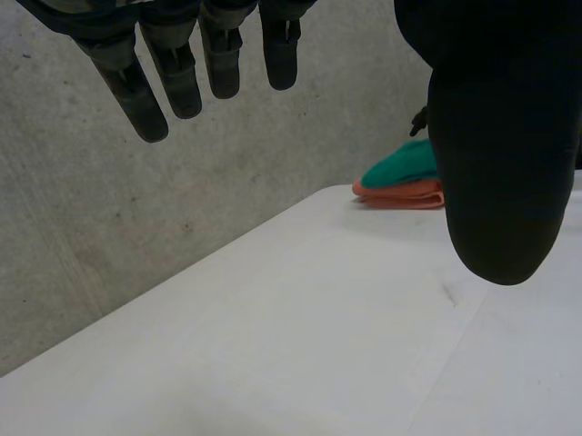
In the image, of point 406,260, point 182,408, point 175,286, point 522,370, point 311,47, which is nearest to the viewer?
point 522,370

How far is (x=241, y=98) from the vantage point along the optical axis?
0.81 meters

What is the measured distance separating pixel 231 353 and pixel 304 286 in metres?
0.14

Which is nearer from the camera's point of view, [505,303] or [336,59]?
[505,303]

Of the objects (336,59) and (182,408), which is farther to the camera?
(336,59)

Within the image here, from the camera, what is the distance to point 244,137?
81.9cm

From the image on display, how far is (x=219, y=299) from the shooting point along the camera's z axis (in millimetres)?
545

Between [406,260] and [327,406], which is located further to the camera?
[406,260]

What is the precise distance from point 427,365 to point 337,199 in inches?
22.70

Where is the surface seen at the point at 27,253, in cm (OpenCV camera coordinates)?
(-40.5, 5.1, 54.2)

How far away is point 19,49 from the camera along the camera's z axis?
528mm

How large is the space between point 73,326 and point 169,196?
278 millimetres

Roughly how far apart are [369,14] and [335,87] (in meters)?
0.32

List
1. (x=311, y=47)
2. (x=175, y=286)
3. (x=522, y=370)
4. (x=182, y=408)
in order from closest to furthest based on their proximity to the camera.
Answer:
(x=522, y=370) → (x=182, y=408) → (x=175, y=286) → (x=311, y=47)

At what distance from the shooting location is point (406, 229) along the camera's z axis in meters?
0.58

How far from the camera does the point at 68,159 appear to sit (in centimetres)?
57.6

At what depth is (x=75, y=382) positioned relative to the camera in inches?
17.54

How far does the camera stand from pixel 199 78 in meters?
0.73

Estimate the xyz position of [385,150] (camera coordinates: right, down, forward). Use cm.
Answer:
(32.3, -24.6, 123.7)

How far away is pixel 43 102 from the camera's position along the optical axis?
1.802 feet

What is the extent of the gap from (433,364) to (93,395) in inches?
14.67

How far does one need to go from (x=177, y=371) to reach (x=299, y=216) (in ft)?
1.59

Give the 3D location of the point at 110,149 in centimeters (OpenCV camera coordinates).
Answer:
(-31.7, -12.5, 62.0)
